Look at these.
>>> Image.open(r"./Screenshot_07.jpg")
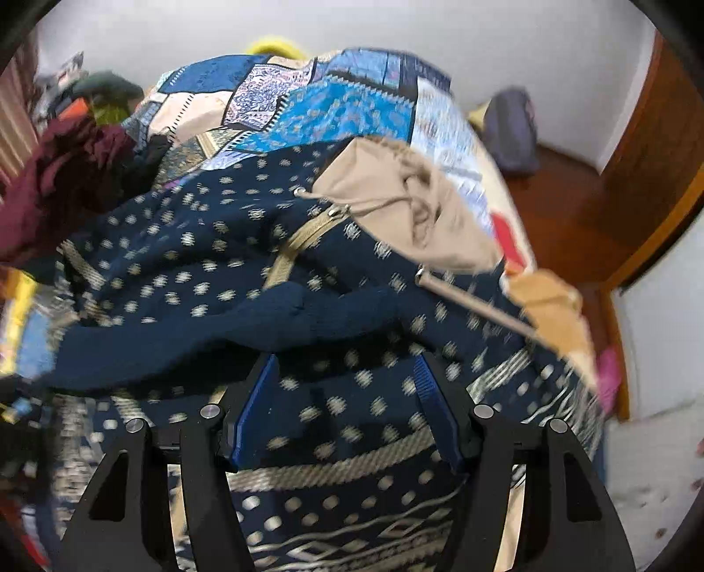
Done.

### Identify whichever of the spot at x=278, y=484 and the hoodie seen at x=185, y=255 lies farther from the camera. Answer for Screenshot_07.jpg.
The hoodie seen at x=185, y=255

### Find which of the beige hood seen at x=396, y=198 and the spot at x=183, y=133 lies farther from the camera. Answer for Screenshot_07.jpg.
The spot at x=183, y=133

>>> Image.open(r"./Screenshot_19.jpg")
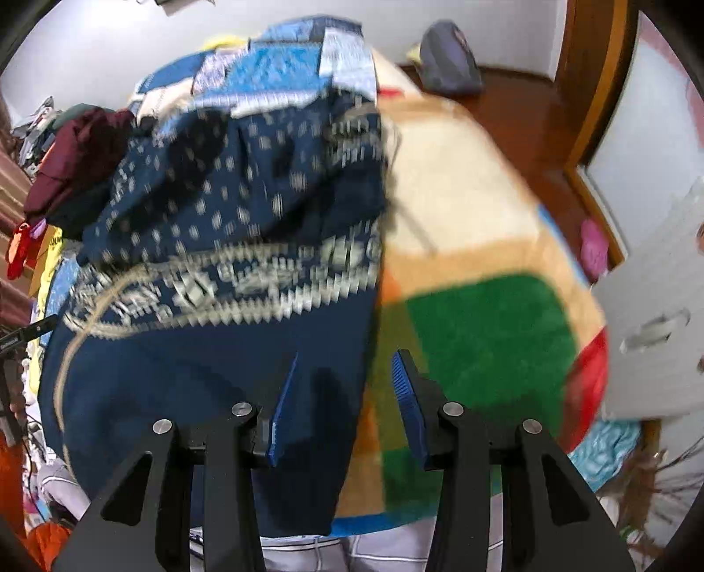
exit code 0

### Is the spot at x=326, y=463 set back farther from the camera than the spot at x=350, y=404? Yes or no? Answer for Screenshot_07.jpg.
No

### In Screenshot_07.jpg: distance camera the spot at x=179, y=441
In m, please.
Around 0.062 meters

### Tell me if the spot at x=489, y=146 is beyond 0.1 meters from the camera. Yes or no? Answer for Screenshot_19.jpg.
Yes

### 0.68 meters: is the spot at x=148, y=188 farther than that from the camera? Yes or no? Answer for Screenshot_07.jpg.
No

